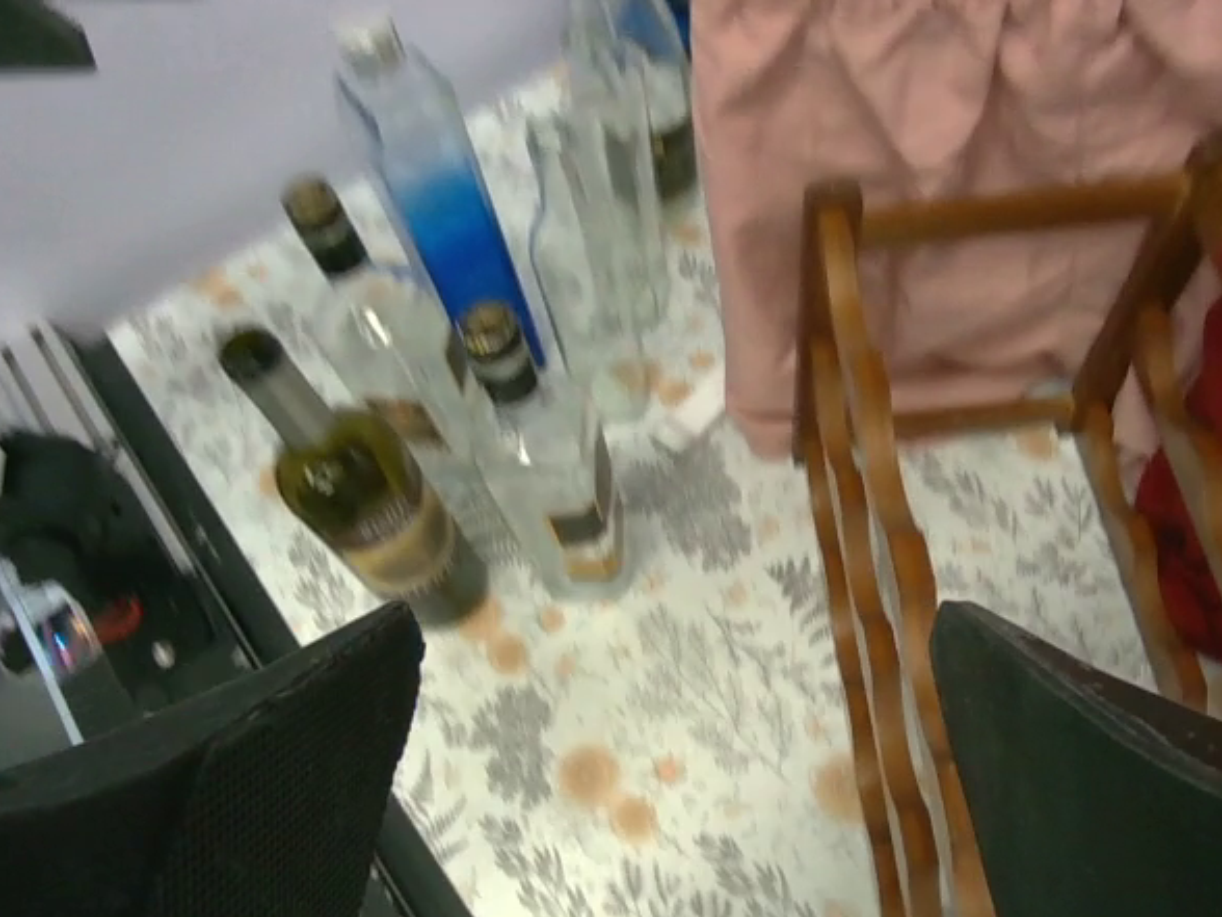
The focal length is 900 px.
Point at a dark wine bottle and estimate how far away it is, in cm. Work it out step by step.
Position in the image: (354, 489)
Edges: (302, 520), (392, 431)
Span in the image = √((392 − 302)² + (520 − 431)²) = 127 px
Actual span ≈ 7.0 cm
Depth = focal length × actual span ÷ span in the image = 900 × 7.0 ÷ 127 = 49.6 cm
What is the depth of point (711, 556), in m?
0.668
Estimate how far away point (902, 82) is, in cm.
42.9
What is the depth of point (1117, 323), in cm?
57.9
